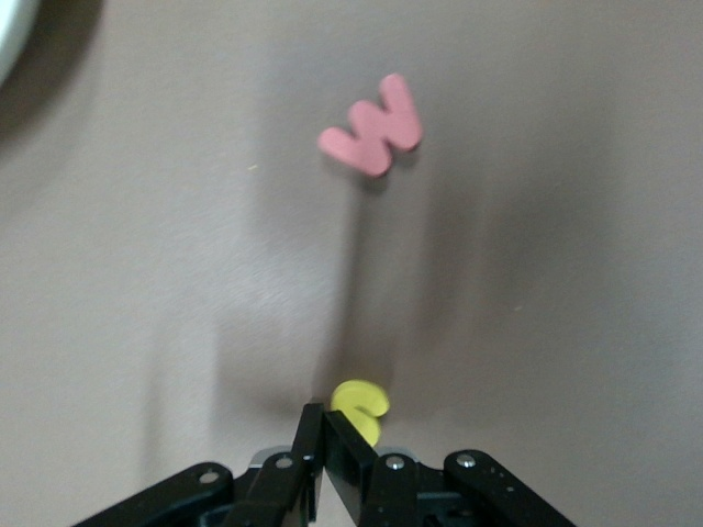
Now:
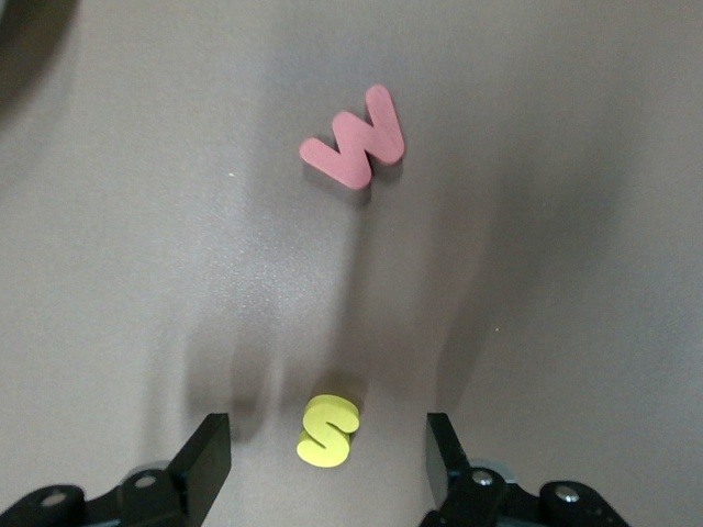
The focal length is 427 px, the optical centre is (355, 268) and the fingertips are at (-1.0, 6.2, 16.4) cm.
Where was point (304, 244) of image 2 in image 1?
[326, 232]
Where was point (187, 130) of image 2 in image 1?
[209, 126]
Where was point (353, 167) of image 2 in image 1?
[372, 153]
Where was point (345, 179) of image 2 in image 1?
[365, 165]
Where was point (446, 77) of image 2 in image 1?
[456, 65]
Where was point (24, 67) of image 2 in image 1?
[53, 73]
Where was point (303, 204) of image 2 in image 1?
[325, 193]
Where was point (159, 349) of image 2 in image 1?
[185, 343]
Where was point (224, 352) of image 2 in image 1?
[248, 344]
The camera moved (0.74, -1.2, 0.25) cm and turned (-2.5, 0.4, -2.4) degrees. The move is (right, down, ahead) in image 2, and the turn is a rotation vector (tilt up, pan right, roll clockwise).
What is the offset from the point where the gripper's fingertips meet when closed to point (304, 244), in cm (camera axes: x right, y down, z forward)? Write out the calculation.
Same point in image 1: (326, 232)
Lens distortion: small
Without the rotation = (326, 232) rotated by (2.5, -0.4, 2.4) degrees = (325, 212)
Parallax in y = 212 - 244 = -32 px
Pixels from centre = 212 - 268 = -56 px
Depth = (focal length * move down - pixels from centre * move ahead) / parallax = (427 * (-1.2) - (-56) * 0.25) / (-32) = (-512.4 - (-14)) / (-32) = -498.4 / (-32) = 15.6 cm
Right of the camera = (x - centre x) * depth / focal length = (304 - 355) * 15.6 / 427 = -1.9 cm
Down from the camera = (y - centre y) * depth / focal length = (244 - 268) * 15.6 / 427 = -0.9 cm
From the fingertips = (right, down, depth) - fingertips = (-1.9, -0.9, 15.6) - (-1.0, 6.2, 16.4) = (-0.9, -7.1, -0.8) cm
Would closing now pinch that exact spot? no
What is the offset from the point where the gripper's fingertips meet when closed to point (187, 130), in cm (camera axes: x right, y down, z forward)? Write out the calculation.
Same point in image 1: (209, 126)
Lens distortion: small
Without the rotation = (209, 126) rotated by (2.5, -0.4, 2.4) degrees = (210, 98)
Parallax in y = 98 - 130 = -32 px
Pixels from centre = 98 - 268 = -170 px
Depth = (focal length * move down - pixels from centre * move ahead) / parallax = (427 * (-1.2) - (-170) * 0.25) / (-32) = (-512.4 - (-42.5)) / (-32) = -469.9 / (-32) = 14.7 cm
Right of the camera = (x - centre x) * depth / focal length = (187 - 355) * 14.7 / 427 = -5.8 cm
Down from the camera = (y - centre y) * depth / focal length = (130 - 268) * 14.7 / 427 = -4.8 cm
From the fingertips = (right, down, depth) - fingertips = (-5.8, -4.8, 14.7) - (-1.0, 6.2, 16.4) = (-4.8, -11.0, -1.7) cm
Would closing now pinch that exact spot? no
